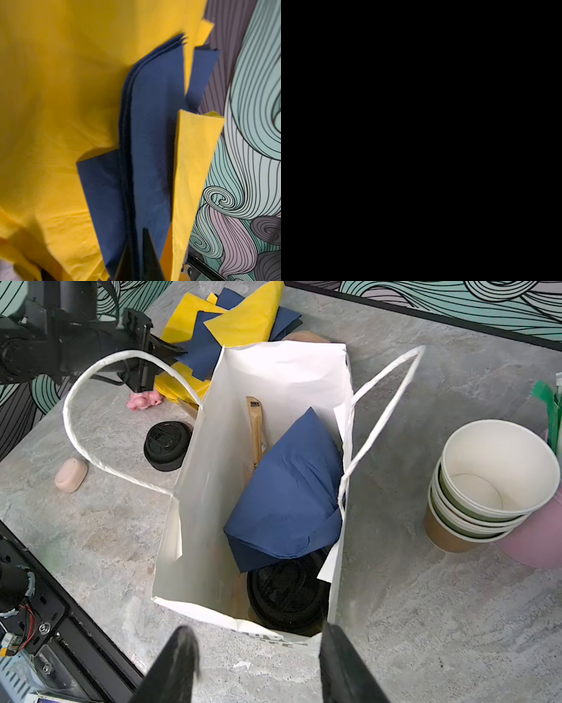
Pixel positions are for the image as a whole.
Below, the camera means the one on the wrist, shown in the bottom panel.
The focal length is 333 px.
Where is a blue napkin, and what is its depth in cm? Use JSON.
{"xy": [291, 495], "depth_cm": 28.4}
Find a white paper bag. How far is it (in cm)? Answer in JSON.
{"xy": [229, 449], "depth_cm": 33.3}
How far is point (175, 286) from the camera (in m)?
0.850
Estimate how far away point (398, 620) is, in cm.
40.3
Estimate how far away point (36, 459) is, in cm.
66.5
